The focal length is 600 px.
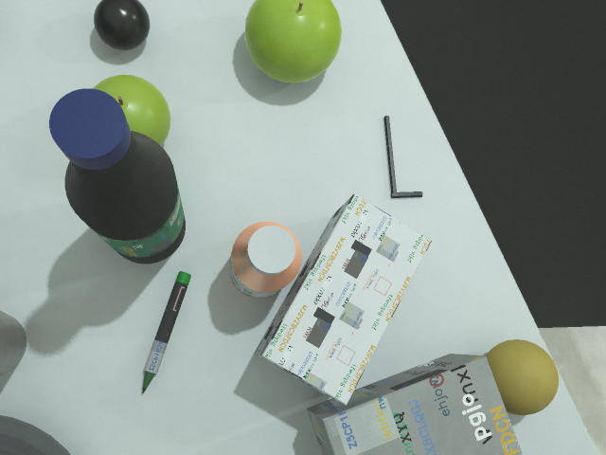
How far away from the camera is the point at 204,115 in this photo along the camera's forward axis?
0.49 m

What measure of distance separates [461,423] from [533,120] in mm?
681

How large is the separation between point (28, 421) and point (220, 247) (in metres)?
0.19

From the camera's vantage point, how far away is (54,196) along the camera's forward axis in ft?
1.52

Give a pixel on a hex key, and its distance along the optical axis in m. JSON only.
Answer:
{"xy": [392, 168], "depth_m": 0.504}

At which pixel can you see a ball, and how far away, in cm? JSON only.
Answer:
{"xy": [121, 23], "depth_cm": 45.5}

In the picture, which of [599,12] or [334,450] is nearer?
[334,450]

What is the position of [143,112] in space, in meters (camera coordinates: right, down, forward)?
(-0.114, -0.082, 0.428)

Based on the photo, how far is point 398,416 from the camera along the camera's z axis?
15.97 inches

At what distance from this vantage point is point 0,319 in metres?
0.38

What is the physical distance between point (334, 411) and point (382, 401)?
1.30 inches

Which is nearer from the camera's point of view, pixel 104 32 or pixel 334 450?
pixel 334 450

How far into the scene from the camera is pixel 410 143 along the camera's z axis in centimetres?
51.6

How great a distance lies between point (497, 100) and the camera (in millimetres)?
1031

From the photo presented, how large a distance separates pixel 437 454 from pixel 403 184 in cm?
21.6

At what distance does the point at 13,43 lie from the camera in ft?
1.57

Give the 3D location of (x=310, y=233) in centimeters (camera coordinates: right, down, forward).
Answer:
(0.6, 0.5, 48.8)

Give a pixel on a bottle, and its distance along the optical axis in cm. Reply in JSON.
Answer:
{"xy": [264, 259], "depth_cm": 37.3}

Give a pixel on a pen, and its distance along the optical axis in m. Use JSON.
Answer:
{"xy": [166, 328], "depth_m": 0.448}

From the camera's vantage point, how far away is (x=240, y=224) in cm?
48.1
